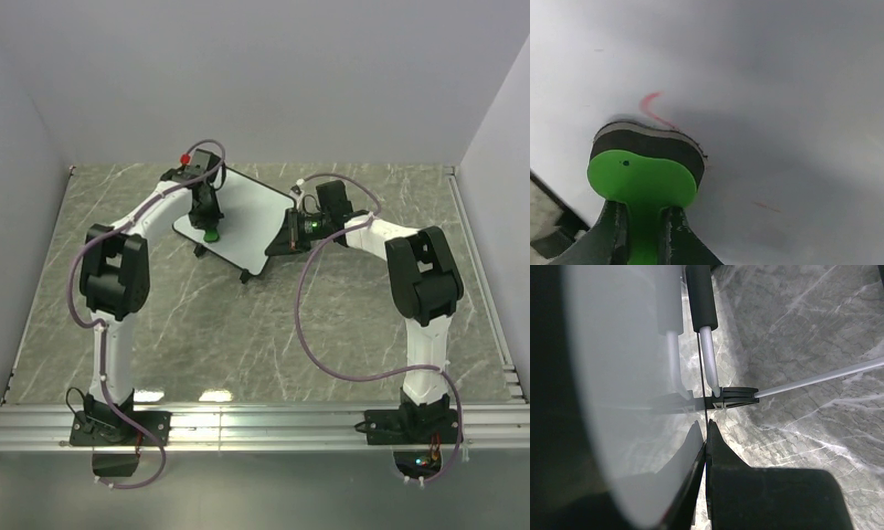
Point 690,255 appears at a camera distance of 3.6 in.
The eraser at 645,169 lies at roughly 4.9 in from the camera.
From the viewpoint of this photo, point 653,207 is 5.1 in away.
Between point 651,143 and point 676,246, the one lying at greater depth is point 651,143.
